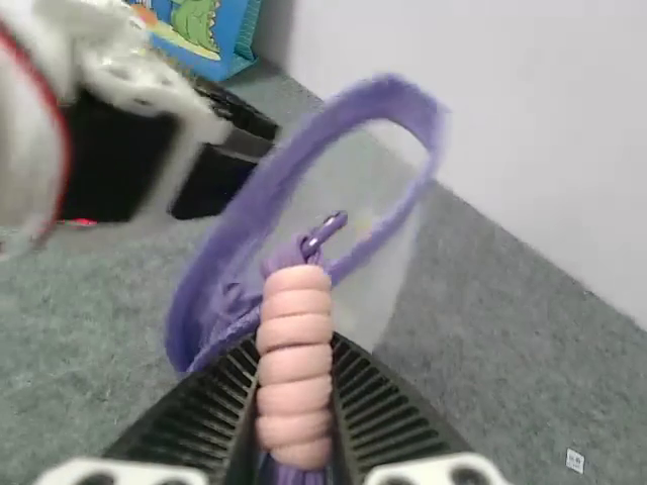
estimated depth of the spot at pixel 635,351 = 39.6 cm
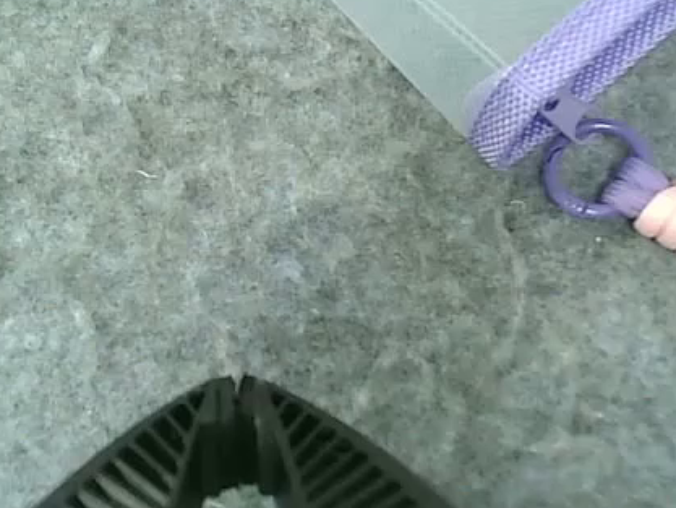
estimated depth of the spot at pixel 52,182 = 16.1 cm
